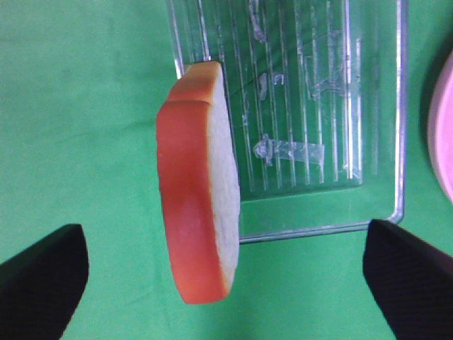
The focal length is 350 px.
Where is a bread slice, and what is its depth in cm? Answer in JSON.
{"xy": [197, 170], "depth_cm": 12.9}
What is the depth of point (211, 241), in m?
0.14
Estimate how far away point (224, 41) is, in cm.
24.4
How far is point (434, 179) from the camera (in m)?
0.28
